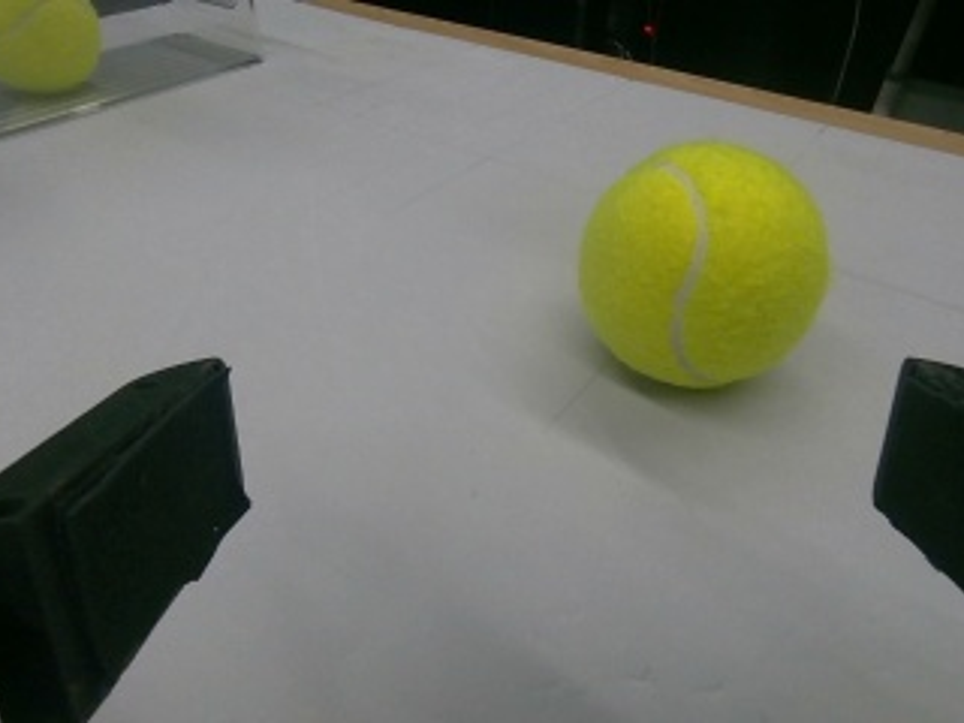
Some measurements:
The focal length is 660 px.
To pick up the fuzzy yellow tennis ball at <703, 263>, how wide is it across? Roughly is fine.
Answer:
62 mm
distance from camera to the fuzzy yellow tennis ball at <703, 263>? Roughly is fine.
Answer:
152 mm
